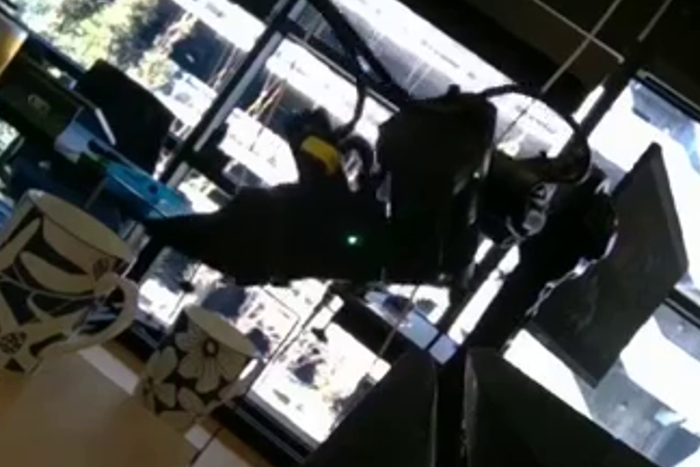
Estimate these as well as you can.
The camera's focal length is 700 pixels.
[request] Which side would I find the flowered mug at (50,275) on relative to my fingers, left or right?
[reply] Left
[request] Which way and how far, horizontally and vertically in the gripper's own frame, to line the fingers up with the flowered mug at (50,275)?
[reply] Left by 23.5 cm / down by 11.9 cm
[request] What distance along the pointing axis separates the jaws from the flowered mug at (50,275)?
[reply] 34.2 cm
